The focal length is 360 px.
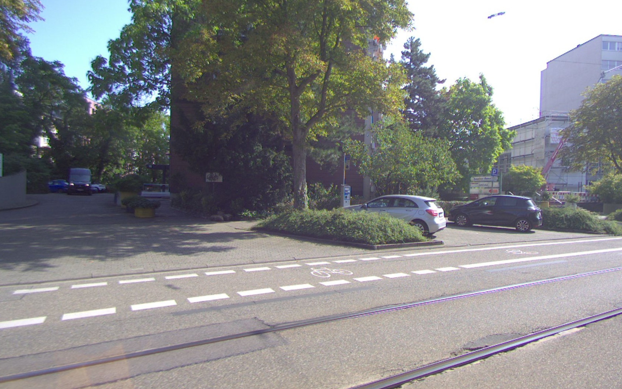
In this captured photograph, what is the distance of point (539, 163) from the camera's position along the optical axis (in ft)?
155

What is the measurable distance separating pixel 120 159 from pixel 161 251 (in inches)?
2680

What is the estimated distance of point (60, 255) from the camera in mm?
7799

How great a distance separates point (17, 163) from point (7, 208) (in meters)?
4.19

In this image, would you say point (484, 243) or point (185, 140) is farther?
point (185, 140)

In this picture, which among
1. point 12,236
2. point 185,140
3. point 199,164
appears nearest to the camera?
point 12,236

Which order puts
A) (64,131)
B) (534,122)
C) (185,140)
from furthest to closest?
(64,131), (534,122), (185,140)

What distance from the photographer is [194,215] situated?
17.6m

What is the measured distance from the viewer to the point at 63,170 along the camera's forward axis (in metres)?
55.2

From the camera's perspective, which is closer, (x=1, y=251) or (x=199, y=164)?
(x=1, y=251)

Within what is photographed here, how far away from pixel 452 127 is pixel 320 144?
22014 millimetres

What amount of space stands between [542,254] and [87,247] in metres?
11.3

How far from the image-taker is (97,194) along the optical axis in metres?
31.0

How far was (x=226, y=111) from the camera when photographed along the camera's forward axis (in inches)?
624

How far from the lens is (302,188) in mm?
12869

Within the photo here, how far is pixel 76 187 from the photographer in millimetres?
36021

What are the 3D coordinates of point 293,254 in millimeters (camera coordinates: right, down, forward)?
(-403, 1356, 8602)

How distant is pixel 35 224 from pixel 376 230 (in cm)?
1154

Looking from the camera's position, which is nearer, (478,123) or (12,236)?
(12,236)

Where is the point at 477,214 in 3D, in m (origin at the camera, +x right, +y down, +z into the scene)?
(7.85, 0.91, 16.83)

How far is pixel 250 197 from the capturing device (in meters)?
16.5

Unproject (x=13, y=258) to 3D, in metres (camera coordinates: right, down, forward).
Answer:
(-6.04, 1.25, 7.51)

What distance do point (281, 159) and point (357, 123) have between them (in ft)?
26.0
